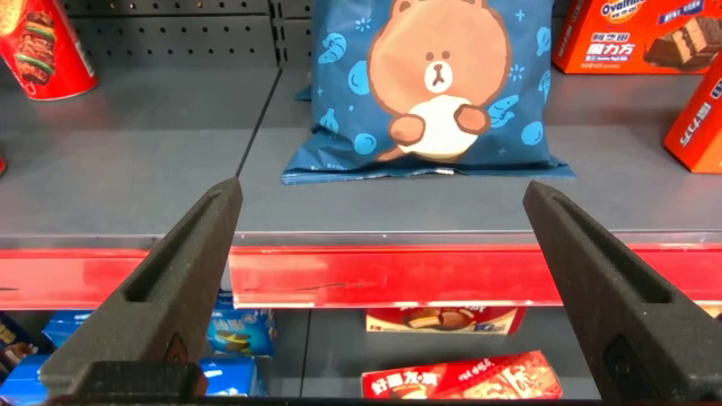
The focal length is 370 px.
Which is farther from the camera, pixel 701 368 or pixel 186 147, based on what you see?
pixel 186 147

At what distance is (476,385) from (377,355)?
16.9 cm

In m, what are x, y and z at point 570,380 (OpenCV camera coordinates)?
(0.320, 0.273, 0.556)

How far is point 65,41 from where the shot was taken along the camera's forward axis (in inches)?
14.43

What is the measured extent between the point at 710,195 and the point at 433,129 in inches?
7.67

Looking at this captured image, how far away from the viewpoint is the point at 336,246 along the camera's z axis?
0.236m

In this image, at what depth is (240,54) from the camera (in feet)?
1.490

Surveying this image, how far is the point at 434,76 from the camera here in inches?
10.19

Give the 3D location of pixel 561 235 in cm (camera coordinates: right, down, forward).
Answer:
(5.6, 0.9, 10.2)

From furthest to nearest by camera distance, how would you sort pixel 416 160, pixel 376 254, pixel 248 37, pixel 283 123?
pixel 248 37 → pixel 283 123 → pixel 416 160 → pixel 376 254

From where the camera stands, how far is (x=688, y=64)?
40.9cm

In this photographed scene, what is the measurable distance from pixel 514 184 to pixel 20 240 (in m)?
0.333

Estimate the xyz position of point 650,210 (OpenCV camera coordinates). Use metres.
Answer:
(0.193, 0.006, 0.243)

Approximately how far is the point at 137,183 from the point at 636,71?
1.711ft

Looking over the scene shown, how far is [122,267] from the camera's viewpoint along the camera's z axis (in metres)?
0.232

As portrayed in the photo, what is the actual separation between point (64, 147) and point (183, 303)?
0.328m

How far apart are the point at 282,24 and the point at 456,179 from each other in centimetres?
30.1

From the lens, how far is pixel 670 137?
0.956ft

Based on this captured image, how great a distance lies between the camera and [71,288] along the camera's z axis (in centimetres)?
23.7

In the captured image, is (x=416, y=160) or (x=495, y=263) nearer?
(x=495, y=263)

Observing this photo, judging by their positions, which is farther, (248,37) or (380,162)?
(248,37)

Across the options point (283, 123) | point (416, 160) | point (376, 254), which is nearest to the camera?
point (376, 254)

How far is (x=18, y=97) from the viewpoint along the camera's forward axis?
1.290ft
